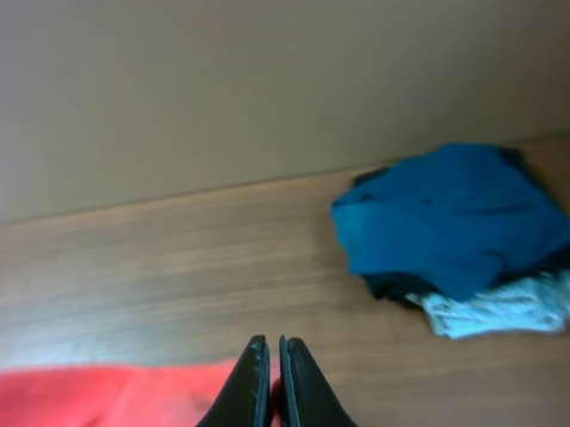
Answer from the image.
- Estimate, in the real 3D scene, the distance from the spot at pixel (311, 325) to the spot at pixel (71, 316).
a) 39 cm
b) 18 cm
- a
- Tell me the distance from the camera to the spot at pixel (311, 325).
a) 55 cm
b) 97 cm
- a
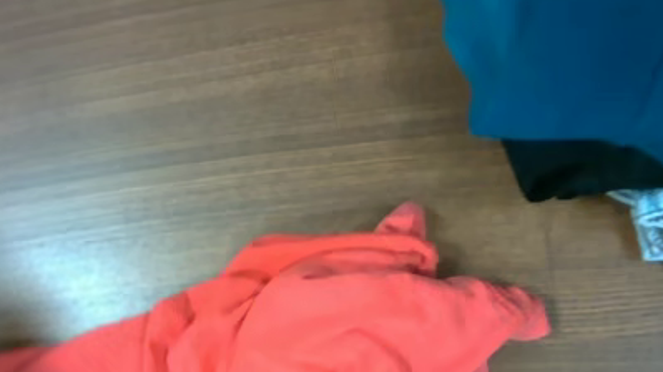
- Estimate, in the real 3D scene, the distance from the spot at pixel (265, 304) to the spot at pixel (298, 331).
- 3 cm.
- Tell me the distance from the camera to the spot at pixel (92, 221).
a) 75 cm
b) 42 cm
- b
